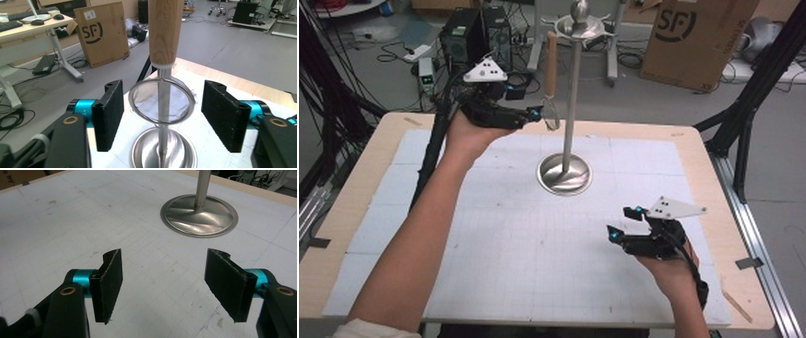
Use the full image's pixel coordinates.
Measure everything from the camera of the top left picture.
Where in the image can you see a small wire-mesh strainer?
[161, 102]

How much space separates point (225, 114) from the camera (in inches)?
3.17

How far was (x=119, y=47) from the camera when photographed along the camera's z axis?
6.204 ft

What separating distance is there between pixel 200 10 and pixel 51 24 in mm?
3679

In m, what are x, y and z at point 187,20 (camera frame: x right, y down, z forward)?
(0.847, -1.365, 3.257)

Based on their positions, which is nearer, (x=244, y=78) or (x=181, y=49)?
(x=244, y=78)

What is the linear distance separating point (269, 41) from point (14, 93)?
11.010 feet

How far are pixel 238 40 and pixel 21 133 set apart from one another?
2896mm

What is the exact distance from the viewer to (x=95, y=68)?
5.970 ft

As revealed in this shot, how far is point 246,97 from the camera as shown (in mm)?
474

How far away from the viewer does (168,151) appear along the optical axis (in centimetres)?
34.0

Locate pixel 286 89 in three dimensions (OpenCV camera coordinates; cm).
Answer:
(135.4, 5.8, 148.6)

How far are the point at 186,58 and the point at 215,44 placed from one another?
0.663m

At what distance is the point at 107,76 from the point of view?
1677 millimetres

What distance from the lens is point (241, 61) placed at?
1.910 m

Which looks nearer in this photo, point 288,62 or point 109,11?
point 109,11

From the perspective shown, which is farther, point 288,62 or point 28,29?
point 288,62

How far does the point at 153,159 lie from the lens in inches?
12.77
